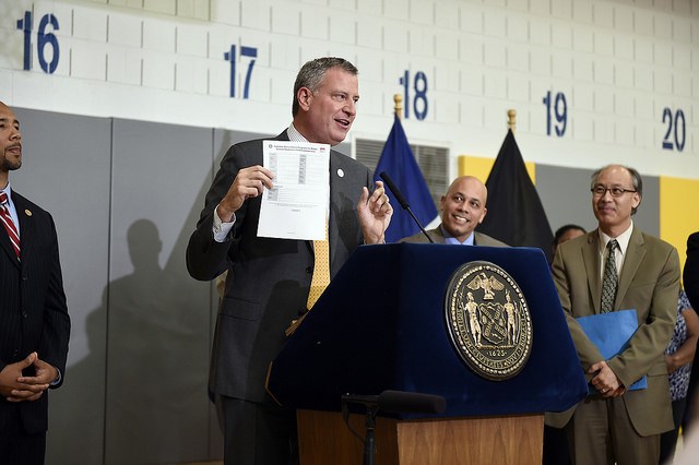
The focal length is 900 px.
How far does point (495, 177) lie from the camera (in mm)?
6055

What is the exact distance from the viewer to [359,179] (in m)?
2.73

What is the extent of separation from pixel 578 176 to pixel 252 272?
4917 mm

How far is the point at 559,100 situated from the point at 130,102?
3.39m

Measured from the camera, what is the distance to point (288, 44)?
5816 mm

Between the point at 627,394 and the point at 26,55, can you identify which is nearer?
the point at 627,394

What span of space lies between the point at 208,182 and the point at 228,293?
303cm

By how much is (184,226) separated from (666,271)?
2822 millimetres

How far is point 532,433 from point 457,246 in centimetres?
49

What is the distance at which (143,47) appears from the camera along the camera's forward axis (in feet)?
17.4

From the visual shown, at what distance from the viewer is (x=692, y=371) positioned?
11.5ft

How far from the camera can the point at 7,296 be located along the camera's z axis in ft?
11.4

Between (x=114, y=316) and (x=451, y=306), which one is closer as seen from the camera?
(x=451, y=306)

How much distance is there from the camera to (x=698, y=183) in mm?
7531

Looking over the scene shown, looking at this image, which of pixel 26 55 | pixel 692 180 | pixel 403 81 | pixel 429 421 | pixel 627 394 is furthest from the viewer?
pixel 692 180

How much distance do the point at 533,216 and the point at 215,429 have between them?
2455mm

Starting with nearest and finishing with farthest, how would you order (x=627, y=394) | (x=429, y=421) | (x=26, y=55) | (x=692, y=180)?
1. (x=429, y=421)
2. (x=627, y=394)
3. (x=26, y=55)
4. (x=692, y=180)

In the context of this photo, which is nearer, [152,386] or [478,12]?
[152,386]

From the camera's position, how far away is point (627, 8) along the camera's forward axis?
7.36m

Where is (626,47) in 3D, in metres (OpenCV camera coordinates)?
(2.26, -1.51, 7.34)

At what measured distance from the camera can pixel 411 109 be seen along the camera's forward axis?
20.6 feet

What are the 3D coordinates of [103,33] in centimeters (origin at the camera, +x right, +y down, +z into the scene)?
(-142, -115, 518)

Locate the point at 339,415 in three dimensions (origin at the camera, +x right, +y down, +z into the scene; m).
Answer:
(-0.02, 0.43, 2.10)
